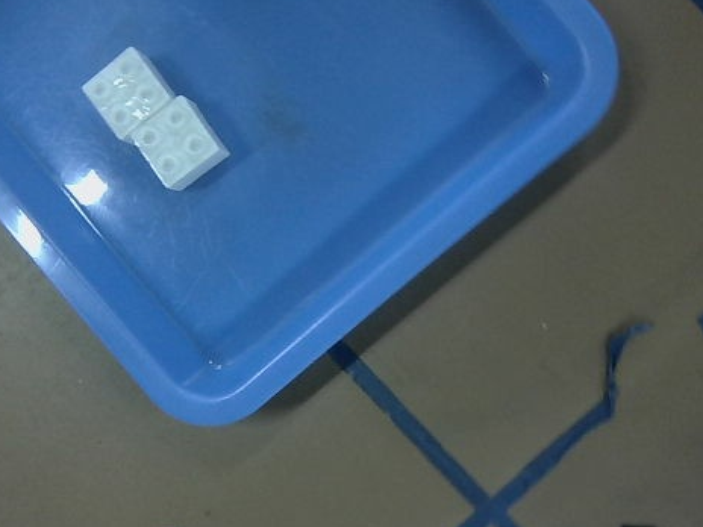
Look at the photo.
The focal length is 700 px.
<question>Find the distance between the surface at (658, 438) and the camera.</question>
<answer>Approx. 33.4cm</answer>
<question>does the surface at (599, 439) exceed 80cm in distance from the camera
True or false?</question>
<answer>False</answer>
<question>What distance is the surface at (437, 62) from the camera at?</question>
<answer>Approx. 33.9cm</answer>
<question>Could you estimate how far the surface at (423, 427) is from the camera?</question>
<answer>Approx. 34.5cm</answer>
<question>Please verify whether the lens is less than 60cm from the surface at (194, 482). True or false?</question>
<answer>True</answer>
